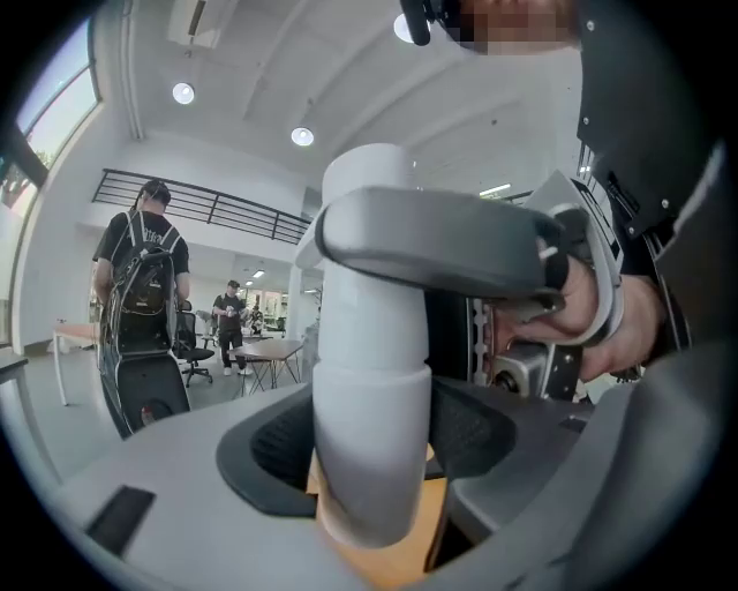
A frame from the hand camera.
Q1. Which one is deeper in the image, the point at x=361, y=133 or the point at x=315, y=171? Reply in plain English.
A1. Between the point at x=315, y=171 and the point at x=361, y=133, the greater distance from the camera belongs to the point at x=315, y=171.

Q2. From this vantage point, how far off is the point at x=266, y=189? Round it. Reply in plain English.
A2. In this image, the depth of the point at x=266, y=189 is roughly 508cm.

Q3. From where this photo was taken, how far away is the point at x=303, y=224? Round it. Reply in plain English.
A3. From the viewpoint of this photo, the point at x=303, y=224 is 620cm away.

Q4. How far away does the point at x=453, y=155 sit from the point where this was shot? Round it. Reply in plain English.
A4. In this image, the depth of the point at x=453, y=155 is roughly 562cm.

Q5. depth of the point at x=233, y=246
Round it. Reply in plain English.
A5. In this image, the depth of the point at x=233, y=246 is roughly 423cm.

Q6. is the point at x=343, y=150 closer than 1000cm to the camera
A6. yes

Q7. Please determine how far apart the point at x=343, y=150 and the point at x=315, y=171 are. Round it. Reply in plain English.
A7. The real-world distance between the point at x=343, y=150 and the point at x=315, y=171 is approximately 146cm.

